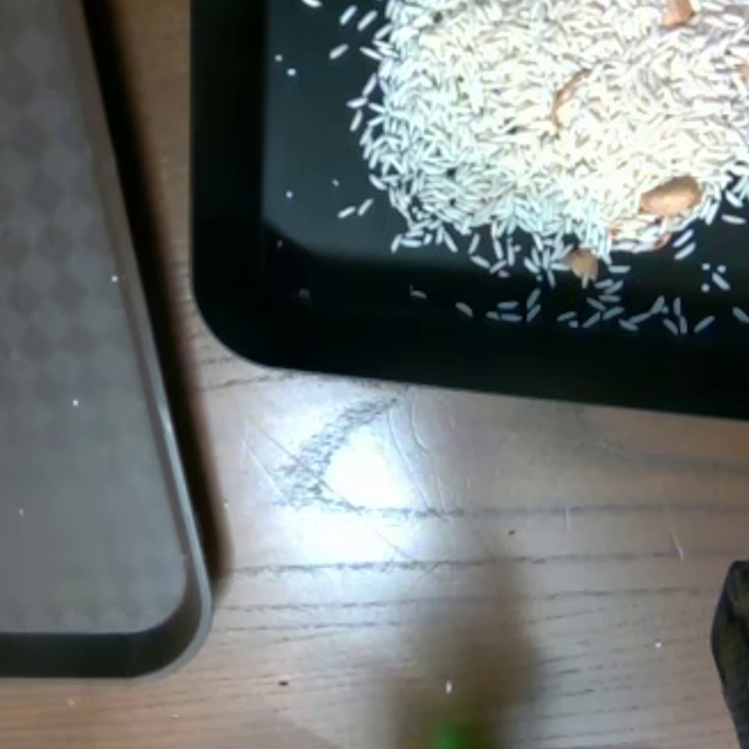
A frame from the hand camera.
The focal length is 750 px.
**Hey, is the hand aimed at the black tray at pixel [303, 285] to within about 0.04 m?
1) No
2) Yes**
2) Yes

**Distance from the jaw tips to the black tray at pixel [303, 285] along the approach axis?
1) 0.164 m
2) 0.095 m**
1) 0.164 m

